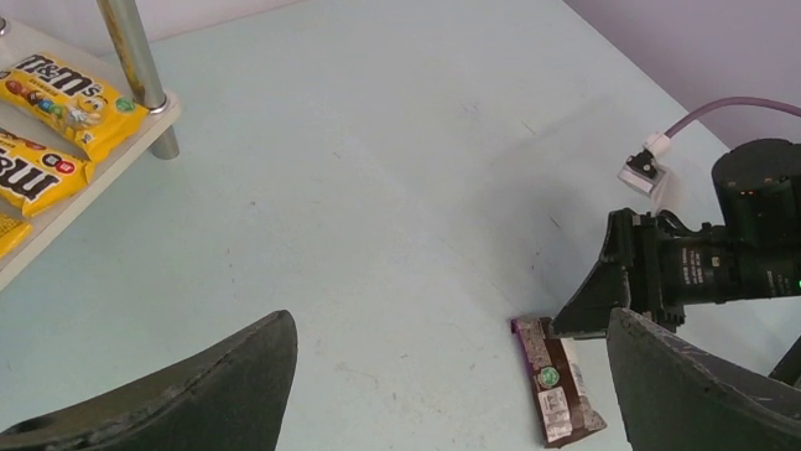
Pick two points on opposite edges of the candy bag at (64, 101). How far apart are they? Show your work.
True span ≈ 10.6 cm
Edges: (9, 68), (126, 138)
Span in pixels = √((126 - 9)² + (138 - 68)²) = 136 px
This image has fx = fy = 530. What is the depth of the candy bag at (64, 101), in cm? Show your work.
Distance = focal length · true span / span in pixels = 530 · 10.6 / 136 = 41.3 cm
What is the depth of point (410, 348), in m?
0.485
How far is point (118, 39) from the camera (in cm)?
40.6
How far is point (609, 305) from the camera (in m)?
0.439
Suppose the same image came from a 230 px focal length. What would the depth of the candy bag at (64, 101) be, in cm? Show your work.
Distance = focal length · true span / span in pixels = 230 · 10.6 / 136 = 17.9 cm
